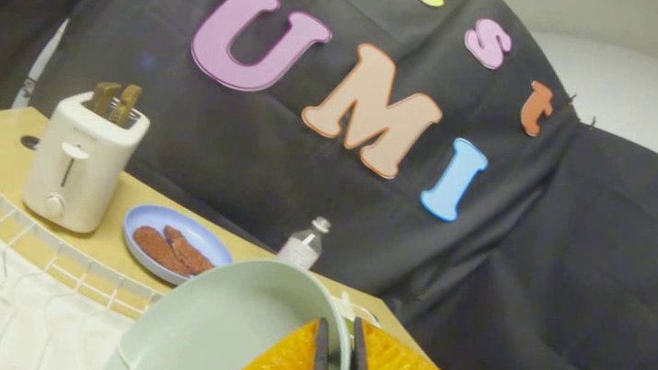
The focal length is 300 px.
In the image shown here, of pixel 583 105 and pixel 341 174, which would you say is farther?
pixel 583 105

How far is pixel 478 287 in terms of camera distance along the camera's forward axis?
105.9 centimetres

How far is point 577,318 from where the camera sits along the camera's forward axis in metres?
0.729

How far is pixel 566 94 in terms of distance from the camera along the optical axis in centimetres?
116.4

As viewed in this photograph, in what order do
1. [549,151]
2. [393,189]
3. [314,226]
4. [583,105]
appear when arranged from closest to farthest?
1. [314,226]
2. [393,189]
3. [549,151]
4. [583,105]

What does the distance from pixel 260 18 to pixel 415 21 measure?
1.624ft

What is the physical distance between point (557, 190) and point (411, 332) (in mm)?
1000

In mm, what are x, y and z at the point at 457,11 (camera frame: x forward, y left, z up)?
(878, -462, 755)

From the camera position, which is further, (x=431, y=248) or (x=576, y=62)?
(x=576, y=62)

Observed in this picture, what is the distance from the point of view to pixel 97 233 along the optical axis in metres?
0.371

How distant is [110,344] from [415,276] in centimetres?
99.3

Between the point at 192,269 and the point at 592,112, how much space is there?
2255 mm

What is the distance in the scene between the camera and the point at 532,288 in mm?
924

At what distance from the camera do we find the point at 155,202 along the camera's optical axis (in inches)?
23.52

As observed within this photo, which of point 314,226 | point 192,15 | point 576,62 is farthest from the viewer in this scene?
point 576,62

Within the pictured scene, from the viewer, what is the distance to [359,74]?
2.689 ft

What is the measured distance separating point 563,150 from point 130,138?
5.539 ft

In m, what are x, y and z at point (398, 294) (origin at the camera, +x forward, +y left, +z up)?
(1.014, -0.250, -0.455)

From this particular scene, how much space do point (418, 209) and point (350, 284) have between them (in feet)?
1.202

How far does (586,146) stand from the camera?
1143mm

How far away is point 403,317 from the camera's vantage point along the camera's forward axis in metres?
1.022

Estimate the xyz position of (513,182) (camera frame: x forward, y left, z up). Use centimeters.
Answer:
(109.3, -75.9, 2.2)
